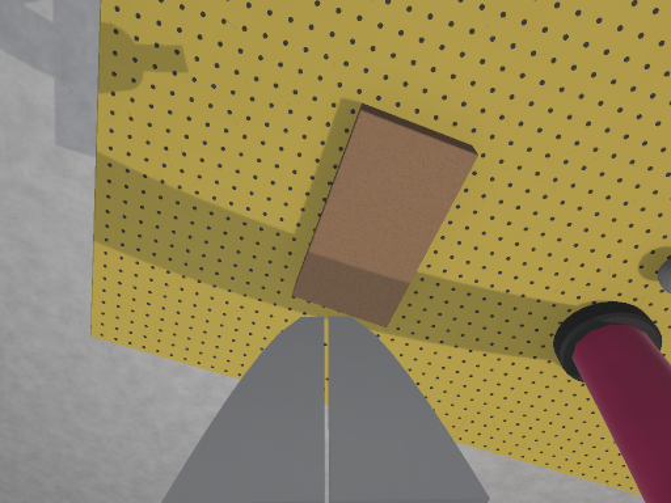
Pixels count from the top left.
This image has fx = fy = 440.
The axial distance from the jaws to the box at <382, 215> is 222 millimeters.
Centering the tool tip on the box calls for a sideways translation of 45 millimeters to the right.
Lining my fingers up with point <575, 0> takes a sideways move of 171 millimeters to the right.
The fingertips would come level with point <194, 338> after a forward move of 237 millimeters.
Along the gripper's pointing direction, point <575, 0> lies ahead of the fingertips by 266 millimeters.
